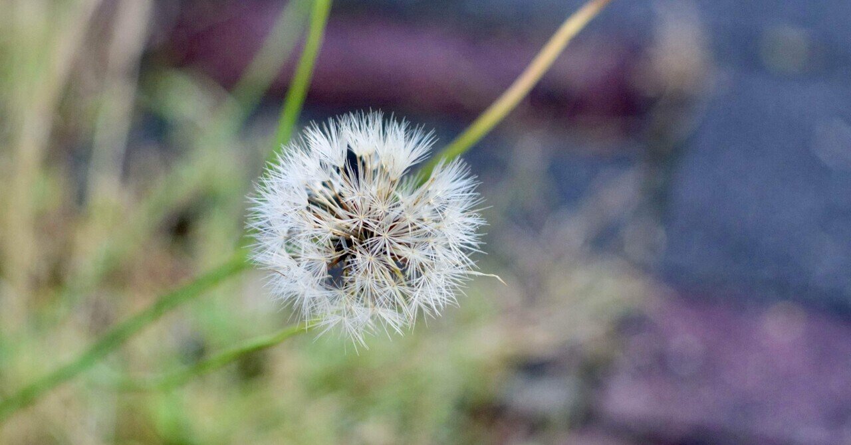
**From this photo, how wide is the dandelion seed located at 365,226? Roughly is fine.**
About 3 cm

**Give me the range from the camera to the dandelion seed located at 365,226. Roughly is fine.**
About 19 cm

